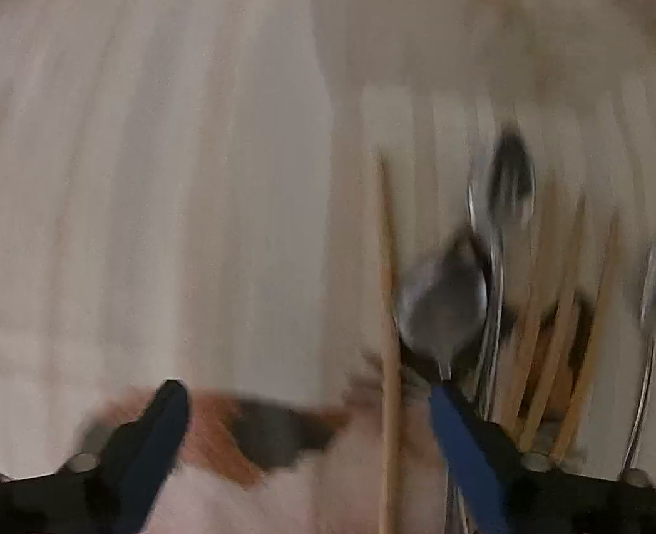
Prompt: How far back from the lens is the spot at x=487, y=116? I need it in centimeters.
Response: 16.8 cm

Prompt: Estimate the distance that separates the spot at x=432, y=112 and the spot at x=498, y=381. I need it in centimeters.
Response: 12.5 cm

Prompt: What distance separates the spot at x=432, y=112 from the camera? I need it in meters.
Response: 0.168 m

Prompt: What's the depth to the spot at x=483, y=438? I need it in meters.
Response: 0.081 m

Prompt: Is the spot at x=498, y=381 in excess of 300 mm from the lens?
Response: No

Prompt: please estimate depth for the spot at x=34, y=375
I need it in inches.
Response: 5.8 in

